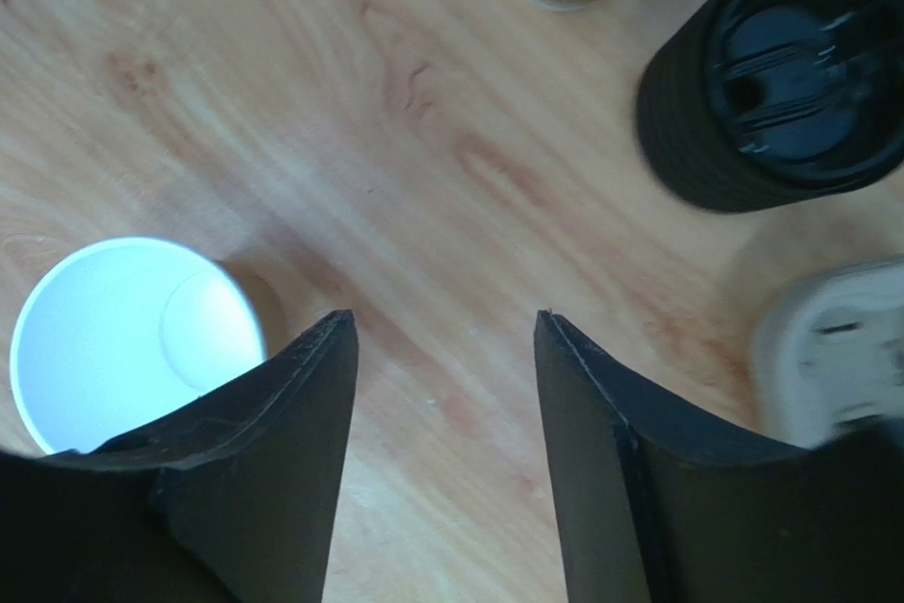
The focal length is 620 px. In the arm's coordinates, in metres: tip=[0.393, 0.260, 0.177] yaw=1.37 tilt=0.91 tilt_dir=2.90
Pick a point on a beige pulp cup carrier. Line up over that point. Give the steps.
Beige pulp cup carrier: pixel (903, 337)
Spot straight below the gripper: (432, 297)
Offset right in the image: about 0.212 m
Offset up in the image: about -0.019 m
Image right, in the arm's axes = (cos(yaw), sin(yaw)) = (cos(1.37), sin(1.37)) = (0.199, 0.980)
Image up, in the arm's axes = (-sin(yaw), cos(yaw)) = (-0.980, 0.199)
Move = offset right * image right + offset up * image up = 0.212 * (0.199, 0.980) + (-0.019) * (-0.980, 0.199) = (0.061, 0.204) m
Goal = tip + move = (0.393, 0.260) + (0.061, 0.204) = (0.454, 0.464) m
Length of the move = sqrt(0.061^2 + 0.204^2) = 0.213 m
Lined up before the move (within 0.02 m)? 0.213 >= 0.02, so no
